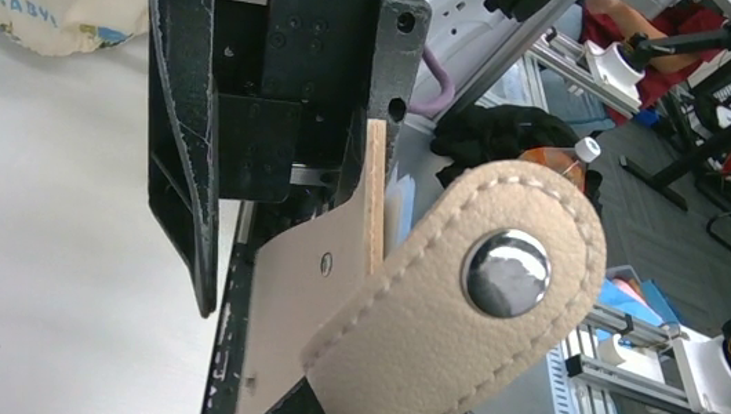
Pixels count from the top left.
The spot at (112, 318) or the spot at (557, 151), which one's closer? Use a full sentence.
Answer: Between the spot at (557, 151) and the spot at (112, 318), the one more in the foreground is the spot at (112, 318).
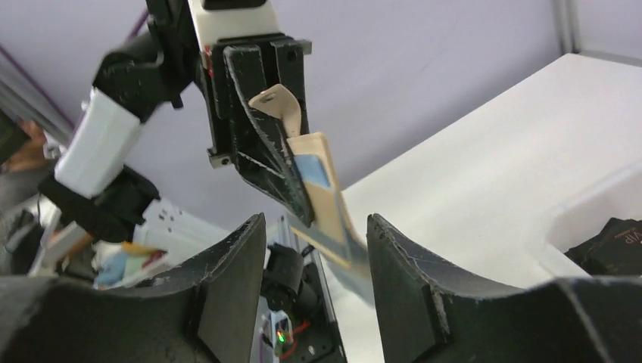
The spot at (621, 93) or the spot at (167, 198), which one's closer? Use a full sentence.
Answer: Between the spot at (167, 198) and the spot at (621, 93), the one more in the foreground is the spot at (621, 93).
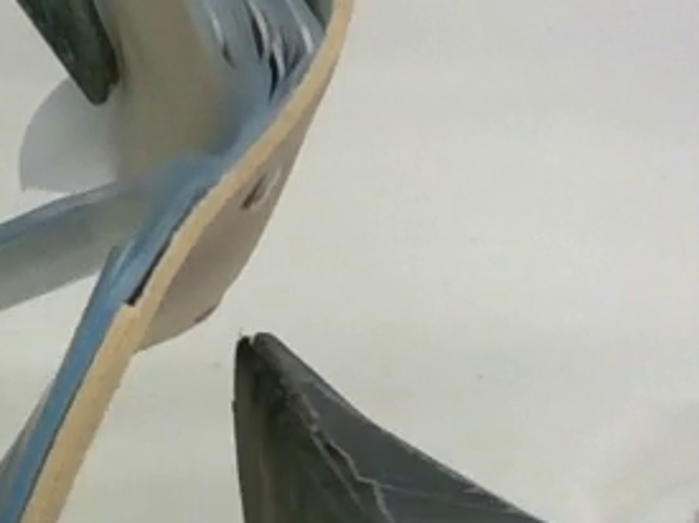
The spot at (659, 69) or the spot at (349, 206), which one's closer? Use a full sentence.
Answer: Between the spot at (349, 206) and the spot at (659, 69), the one more in the foreground is the spot at (349, 206).
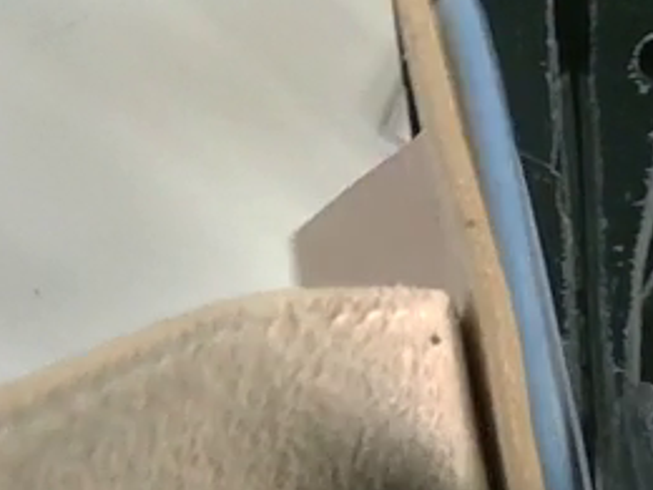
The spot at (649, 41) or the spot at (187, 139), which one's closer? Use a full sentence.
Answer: Between the spot at (187, 139) and the spot at (649, 41), the one more in the foreground is the spot at (649, 41).
